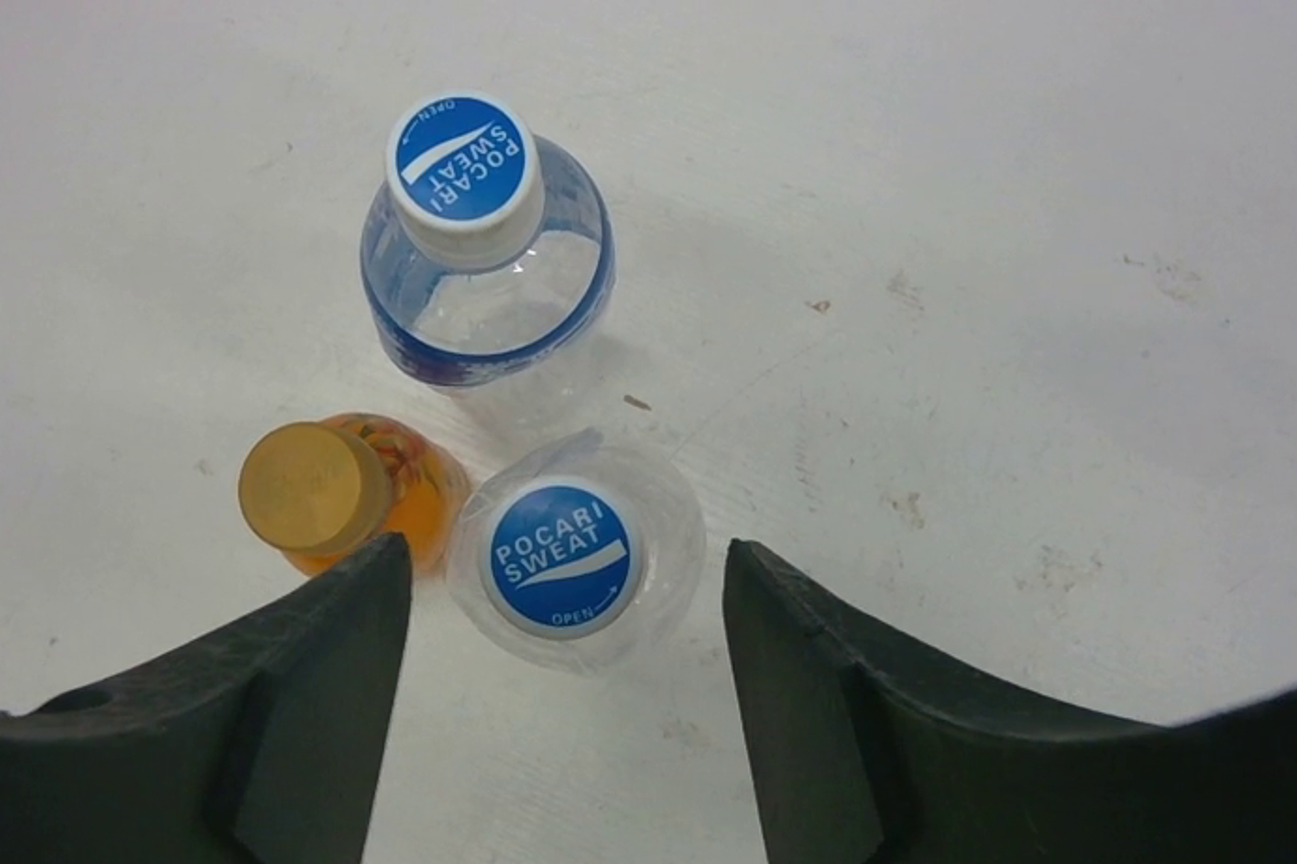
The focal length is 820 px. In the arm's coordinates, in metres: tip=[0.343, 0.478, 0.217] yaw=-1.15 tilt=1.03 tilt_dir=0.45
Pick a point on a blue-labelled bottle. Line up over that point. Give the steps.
Blue-labelled bottle: at (484, 235)
Where the gripper would land: (564, 548)
Offset right in the picture ~ -0.016 m
Offset up in the picture ~ 0.060 m
Picture right, in the arm's axes = (cos(yaw), sin(yaw)) = (cos(-1.15), sin(-1.15)) = (0.408, -0.913)
Picture up, in the arm's axes = (-sin(yaw), cos(yaw)) = (0.913, 0.408)
Move = offset right * picture right + offset up * picture up = -0.016 * (0.408, -0.913) + 0.060 * (0.913, 0.408) = (0.048, 0.039) m
Goal = tip + move = (0.343, 0.478) + (0.048, 0.039) = (0.391, 0.517) m
Distance to move = sqrt(0.048**2 + 0.039**2) = 0.062 m
Lined up already (within 0.02 m)? 0.062 >= 0.02, so no
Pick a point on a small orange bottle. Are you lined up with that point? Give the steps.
Small orange bottle: at (345, 478)
Where the gripper would land: (564, 548)
Offset right in the picture ~ -0.069 m
Offset up in the picture ~ 0.023 m
Picture right, in the arm's axes = (cos(yaw), sin(yaw)) = (cos(-1.15), sin(-1.15)) = (0.408, -0.913)
Picture up, in the arm's axes = (-sin(yaw), cos(yaw)) = (0.913, 0.408)
Move = offset right * picture right + offset up * picture up = -0.069 * (0.408, -0.913) + 0.023 * (0.913, 0.408) = (-0.007, 0.072) m
Goal = tip + move = (0.343, 0.478) + (-0.007, 0.072) = (0.336, 0.550) m
Distance to move = sqrt((-0.007)**2 + 0.072**2) = 0.072 m
Lined up (within 0.02 m)? 0.072 >= 0.02, so no
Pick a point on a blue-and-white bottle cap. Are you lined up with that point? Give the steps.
Blue-and-white bottle cap: at (462, 148)
Where the gripper would land: (564, 548)
Offset right in the picture ~ -0.020 m
Offset up in the picture ~ 0.073 m
Picture right, in the arm's axes = (cos(yaw), sin(yaw)) = (cos(-1.15), sin(-1.15)) = (0.408, -0.913)
Picture up, in the arm's axes = (-sin(yaw), cos(yaw)) = (0.913, 0.408)
Move = offset right * picture right + offset up * picture up = -0.020 * (0.408, -0.913) + 0.073 * (0.913, 0.408) = (0.058, 0.048) m
Goal = tip + move = (0.343, 0.478) + (0.058, 0.048) = (0.401, 0.526) m
Distance to move = sqrt(0.058**2 + 0.048**2) = 0.075 m
Lined up (within 0.02 m)? 0.075 >= 0.02, so no
